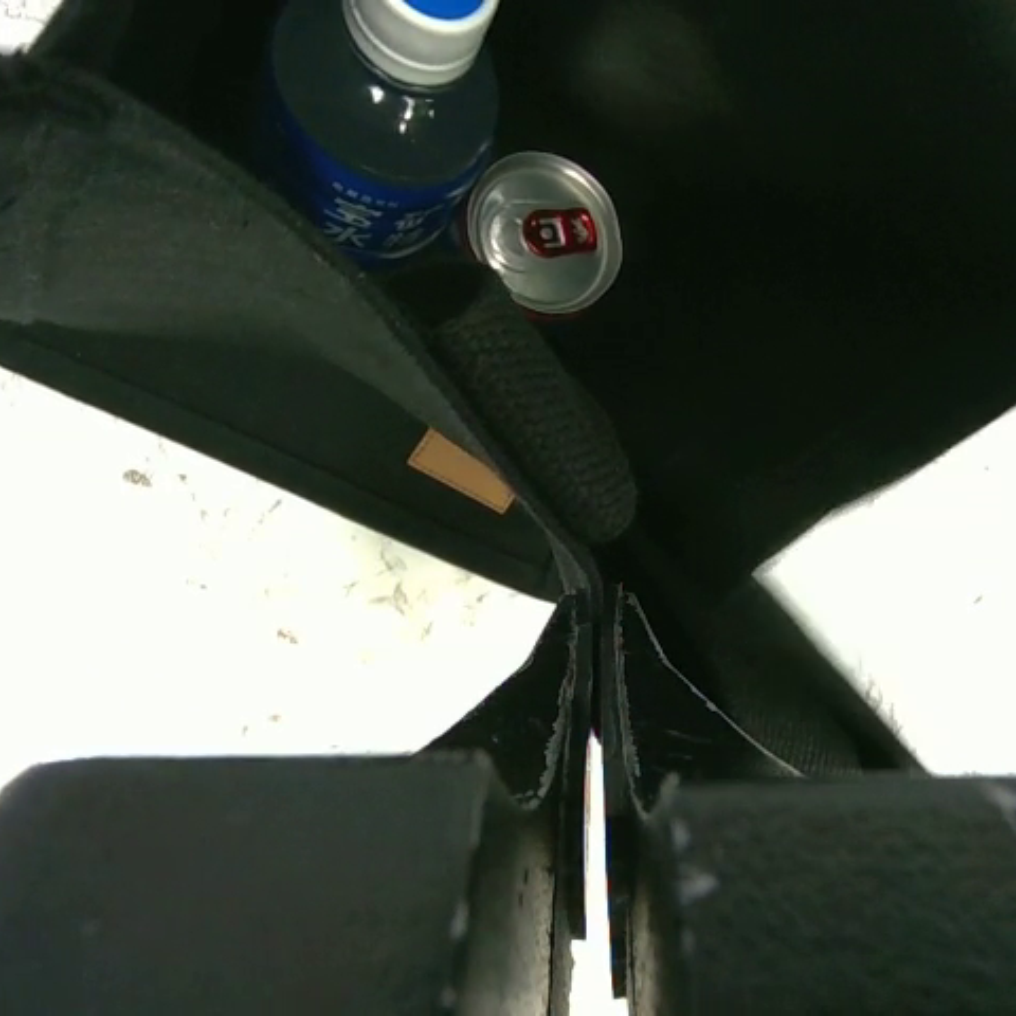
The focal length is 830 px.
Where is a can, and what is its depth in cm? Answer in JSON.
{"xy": [540, 221], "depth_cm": 26.7}
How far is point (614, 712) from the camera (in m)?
0.094
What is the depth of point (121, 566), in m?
0.321
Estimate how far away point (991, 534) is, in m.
0.518
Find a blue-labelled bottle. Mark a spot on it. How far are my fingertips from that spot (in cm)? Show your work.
Where the fingertips would meet: pixel (597, 615), depth ~ 14.9 cm
Blue-labelled bottle: pixel (379, 125), depth ~ 20.4 cm
Ahead = object depth - fingertip depth = 20.4 - 14.9 = 5.5 cm
Right of the fingertips ~ -5.4 cm
Down from the fingertips ~ -11.4 cm
Total distance = sqrt(ahead**2 + right**2 + down**2) = sqrt(5.5**2 + (-5.4)**2 + (-11.4)**2) = 13.8 cm
